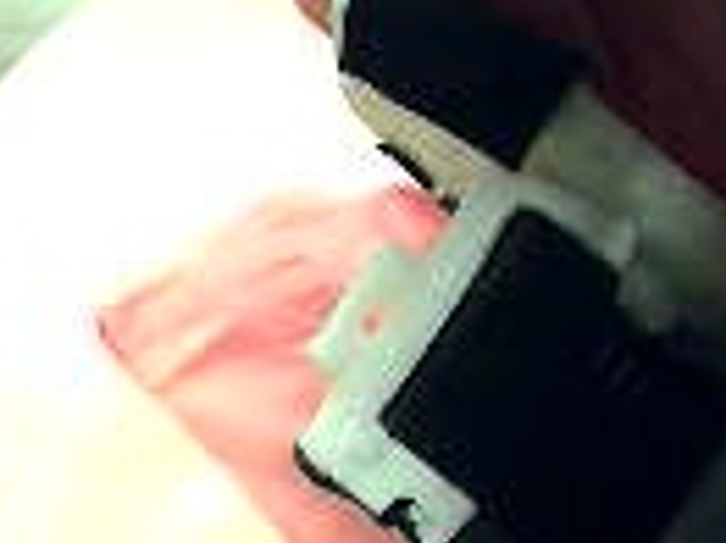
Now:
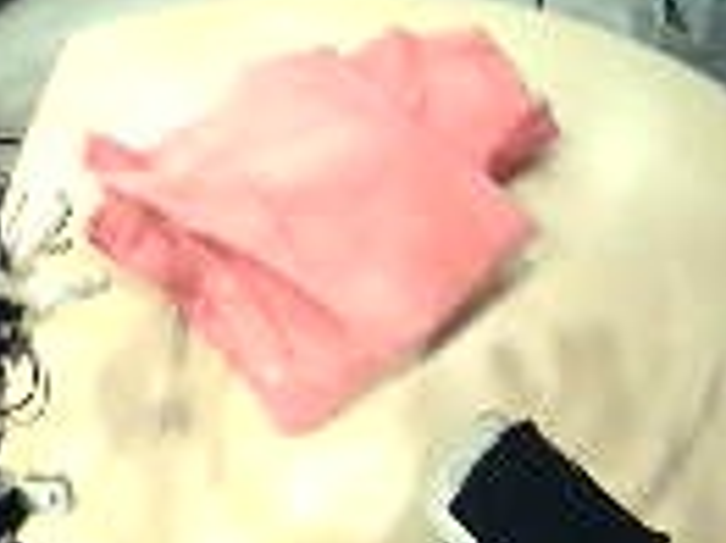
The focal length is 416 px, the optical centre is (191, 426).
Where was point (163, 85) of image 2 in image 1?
[230, 72]
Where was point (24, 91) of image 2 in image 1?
[6, 41]
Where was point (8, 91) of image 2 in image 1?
out of view
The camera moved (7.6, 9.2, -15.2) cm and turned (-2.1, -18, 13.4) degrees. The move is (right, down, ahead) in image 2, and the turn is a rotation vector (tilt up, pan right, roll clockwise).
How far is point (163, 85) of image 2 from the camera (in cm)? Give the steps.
In image 1: (230, 72)
Lens distortion: too large to triangulate
Depth by eye ~ 39.7 cm
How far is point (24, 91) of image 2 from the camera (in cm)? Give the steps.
In image 1: (6, 41)
Lens distortion: too large to triangulate
Depth by eye ~ 196.1 cm
